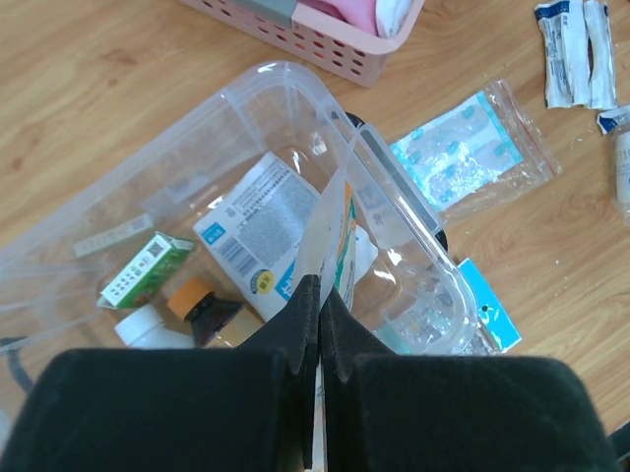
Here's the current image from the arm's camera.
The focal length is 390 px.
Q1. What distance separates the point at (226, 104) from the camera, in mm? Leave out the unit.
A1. 180

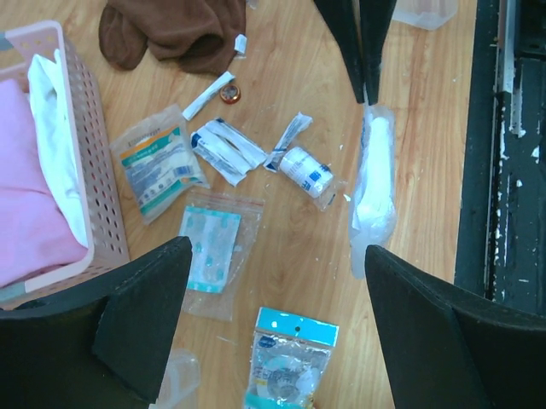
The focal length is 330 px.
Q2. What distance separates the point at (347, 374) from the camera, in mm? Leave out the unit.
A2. 318

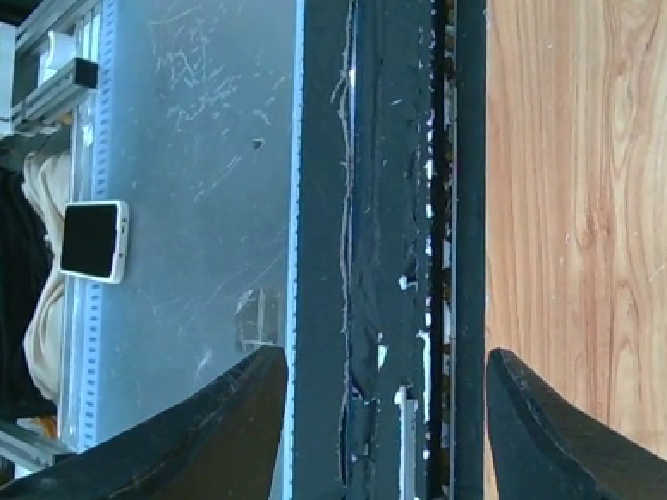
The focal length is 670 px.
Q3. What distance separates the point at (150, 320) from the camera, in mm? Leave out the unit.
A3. 615

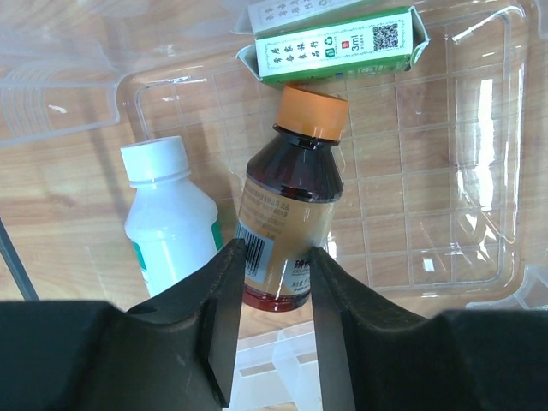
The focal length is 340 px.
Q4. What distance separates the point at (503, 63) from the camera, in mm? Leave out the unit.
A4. 143

